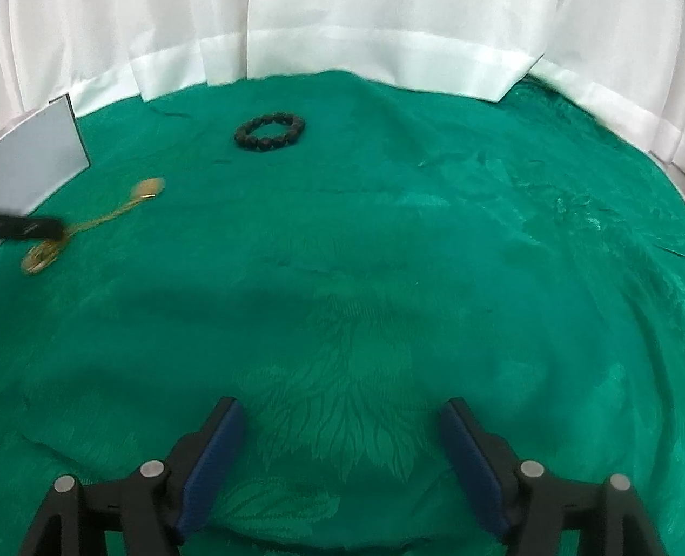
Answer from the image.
Comparing how far the surface at (x=112, y=161) and the surface at (x=84, y=291) are from the camera, the nearer is the surface at (x=84, y=291).
Subtracting the depth of the surface at (x=219, y=538) from that of the surface at (x=102, y=138) gives 28 centimetres.
The actual distance between the surface at (x=219, y=538) and the surface at (x=102, y=138) is close to 50 centimetres.
The picture puts the surface at (x=205, y=202) at a depth of 21 centimetres.
The range from the camera to the surface at (x=532, y=543) is 4 centimetres.
The distance between the lens and the surface at (x=313, y=347) is 13 centimetres.
The distance from the surface at (x=112, y=161) to the surface at (x=84, y=291) is 22 centimetres.
